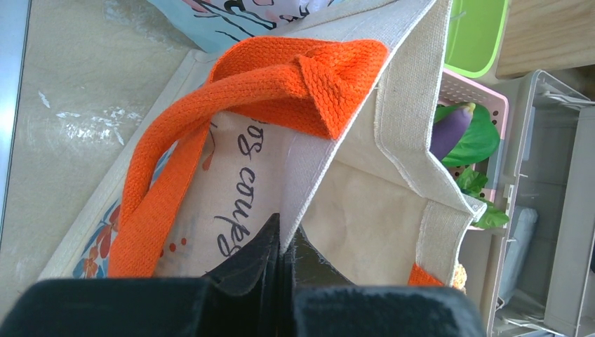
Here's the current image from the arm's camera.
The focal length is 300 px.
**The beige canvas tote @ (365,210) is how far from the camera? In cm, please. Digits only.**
20.6

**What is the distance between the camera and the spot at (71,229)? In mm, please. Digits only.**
283

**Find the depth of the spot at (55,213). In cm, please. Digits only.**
27.7

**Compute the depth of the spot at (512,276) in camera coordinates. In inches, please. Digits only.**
21.8

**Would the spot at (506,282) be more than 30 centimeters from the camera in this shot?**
Yes.

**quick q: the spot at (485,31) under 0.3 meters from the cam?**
No.

